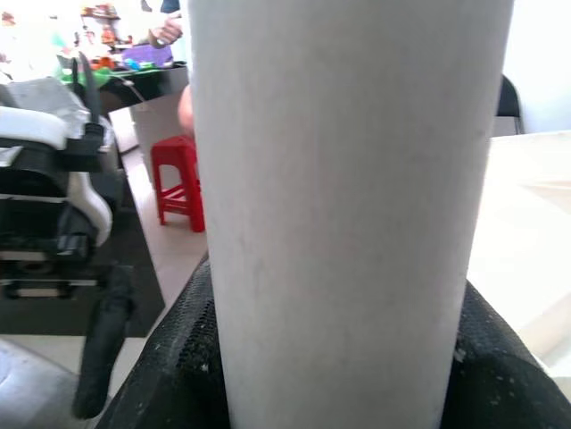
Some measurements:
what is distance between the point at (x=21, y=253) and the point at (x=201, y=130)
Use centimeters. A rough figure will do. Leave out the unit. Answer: 18
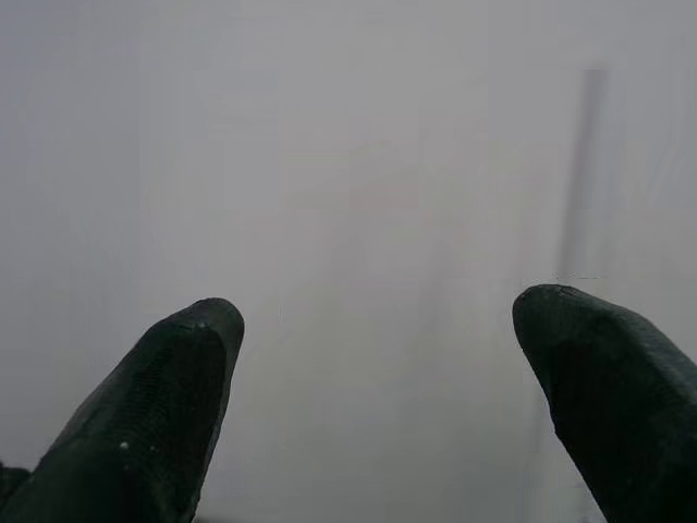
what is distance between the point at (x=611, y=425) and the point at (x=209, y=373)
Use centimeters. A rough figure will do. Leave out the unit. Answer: 7
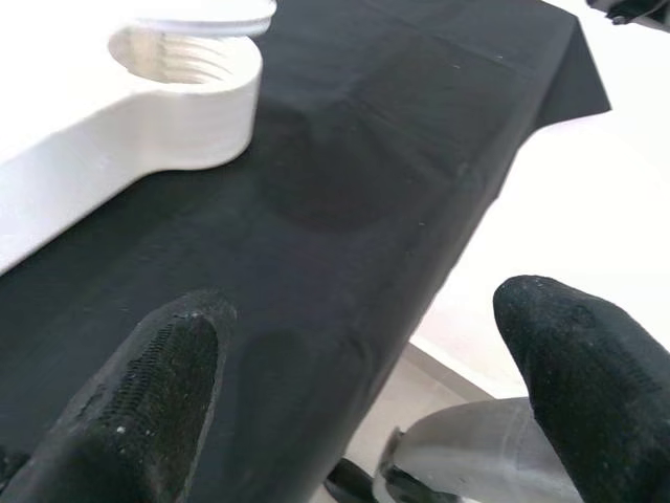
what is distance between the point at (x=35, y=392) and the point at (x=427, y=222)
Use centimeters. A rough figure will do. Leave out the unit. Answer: 17
